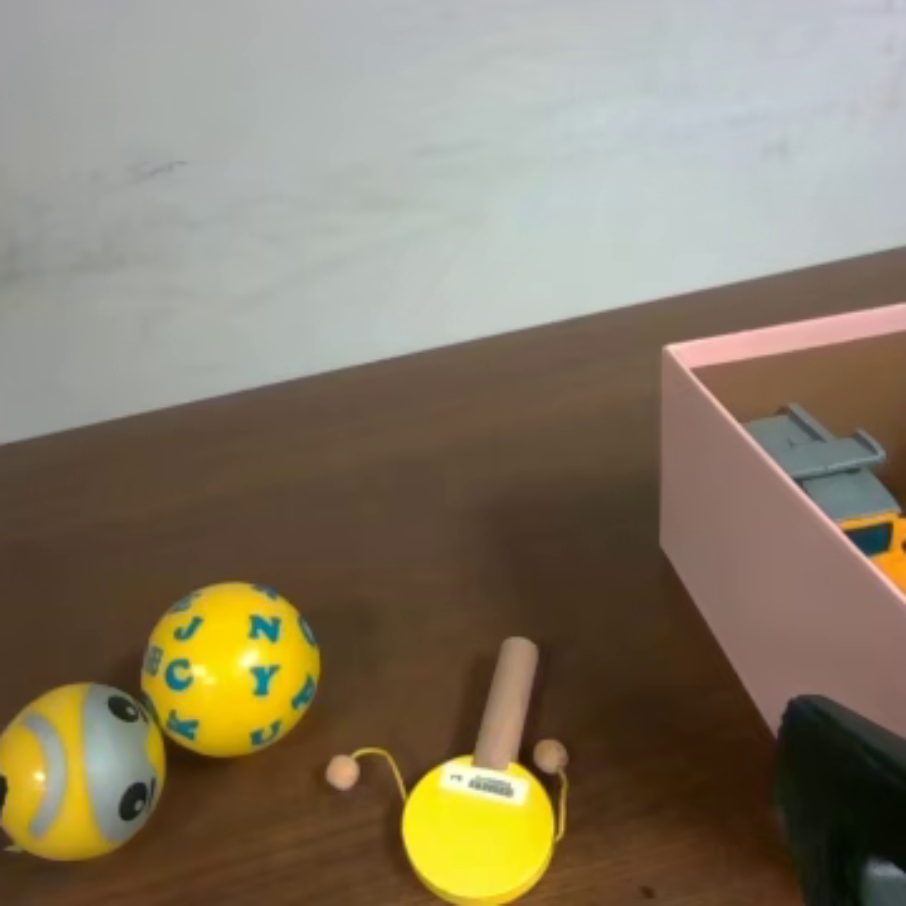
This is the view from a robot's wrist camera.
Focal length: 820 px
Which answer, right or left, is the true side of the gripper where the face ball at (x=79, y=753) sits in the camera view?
left

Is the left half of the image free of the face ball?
no

